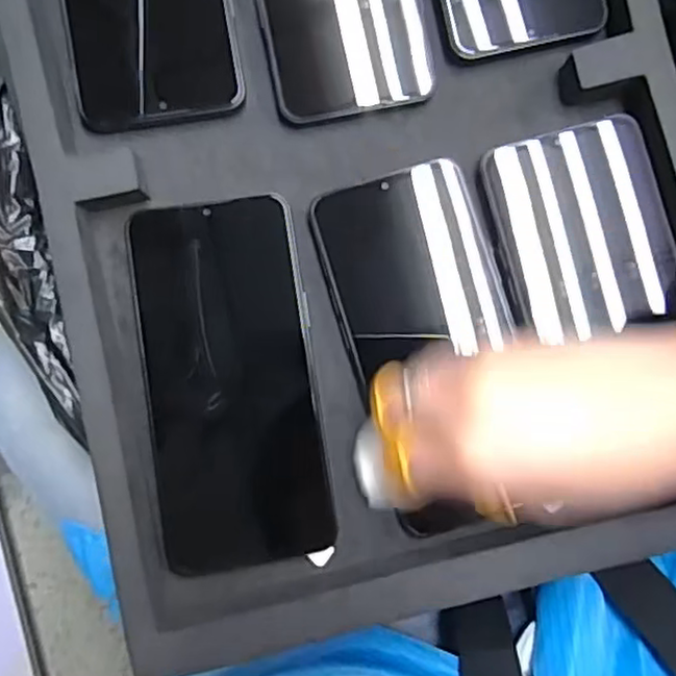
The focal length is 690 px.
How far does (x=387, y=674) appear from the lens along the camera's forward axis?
0.39 m

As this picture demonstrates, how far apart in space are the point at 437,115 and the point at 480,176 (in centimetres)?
3.7

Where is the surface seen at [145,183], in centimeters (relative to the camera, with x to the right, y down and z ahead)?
(-9.0, -7.4, 32.3)

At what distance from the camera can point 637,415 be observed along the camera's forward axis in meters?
0.22

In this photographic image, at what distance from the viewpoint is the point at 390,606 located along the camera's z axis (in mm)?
294

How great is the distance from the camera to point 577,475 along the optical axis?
23.0 cm

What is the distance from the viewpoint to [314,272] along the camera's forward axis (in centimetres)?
32.7

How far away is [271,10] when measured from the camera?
1.051 ft

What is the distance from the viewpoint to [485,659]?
37.6cm

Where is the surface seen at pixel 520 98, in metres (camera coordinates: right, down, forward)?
(0.090, -0.118, 0.323)

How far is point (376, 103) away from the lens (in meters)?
0.33

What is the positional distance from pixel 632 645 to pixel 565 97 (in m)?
0.29

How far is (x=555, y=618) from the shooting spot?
1.275 feet

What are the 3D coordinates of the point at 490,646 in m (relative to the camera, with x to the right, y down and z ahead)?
(0.084, 0.164, 0.378)

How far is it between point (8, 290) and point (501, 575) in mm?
300
